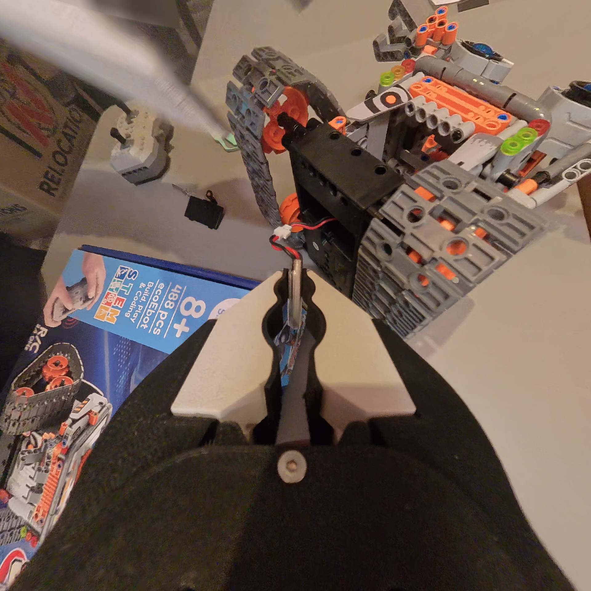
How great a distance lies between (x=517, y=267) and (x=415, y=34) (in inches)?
7.22

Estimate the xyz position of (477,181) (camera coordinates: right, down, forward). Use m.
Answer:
(0.058, -0.036, 0.079)

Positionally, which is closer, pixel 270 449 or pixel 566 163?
pixel 270 449

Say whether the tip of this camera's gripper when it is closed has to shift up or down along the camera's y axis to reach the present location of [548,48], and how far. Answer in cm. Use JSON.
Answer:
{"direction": "up", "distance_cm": 21.1}

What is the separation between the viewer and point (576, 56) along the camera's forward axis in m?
0.218

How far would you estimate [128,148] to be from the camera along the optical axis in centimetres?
29.8

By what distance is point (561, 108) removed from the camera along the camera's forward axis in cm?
13.9

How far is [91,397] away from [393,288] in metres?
0.221

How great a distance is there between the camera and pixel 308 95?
5.03 inches

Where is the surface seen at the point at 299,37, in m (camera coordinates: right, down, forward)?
(0.010, -0.559, 0.537)

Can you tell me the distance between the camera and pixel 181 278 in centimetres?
19.4

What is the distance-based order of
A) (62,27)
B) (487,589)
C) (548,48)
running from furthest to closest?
(548,48) > (62,27) > (487,589)

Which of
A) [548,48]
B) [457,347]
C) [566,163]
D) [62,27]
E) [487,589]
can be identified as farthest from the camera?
[548,48]

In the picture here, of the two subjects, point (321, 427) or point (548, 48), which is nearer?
point (321, 427)

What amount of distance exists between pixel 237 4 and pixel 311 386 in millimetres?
976

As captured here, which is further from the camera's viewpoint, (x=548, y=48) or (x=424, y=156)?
(x=548, y=48)

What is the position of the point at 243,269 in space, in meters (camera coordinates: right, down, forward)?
(-0.052, -0.026, 0.250)

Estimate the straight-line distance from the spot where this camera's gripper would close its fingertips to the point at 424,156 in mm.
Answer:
112

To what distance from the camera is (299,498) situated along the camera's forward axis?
45 millimetres

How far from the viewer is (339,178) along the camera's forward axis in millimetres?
112

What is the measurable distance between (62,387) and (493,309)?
330 mm

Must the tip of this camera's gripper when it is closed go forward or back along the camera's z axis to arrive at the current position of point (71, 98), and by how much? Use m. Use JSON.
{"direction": "forward", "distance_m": 0.695}

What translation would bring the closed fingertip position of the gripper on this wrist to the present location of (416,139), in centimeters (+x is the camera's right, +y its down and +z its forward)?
(7.8, -8.7, 0.9)

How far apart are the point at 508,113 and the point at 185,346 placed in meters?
0.183

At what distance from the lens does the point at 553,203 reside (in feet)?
0.624

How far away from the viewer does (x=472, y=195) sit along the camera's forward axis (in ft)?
0.249

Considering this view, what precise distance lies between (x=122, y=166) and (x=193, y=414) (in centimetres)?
35.7
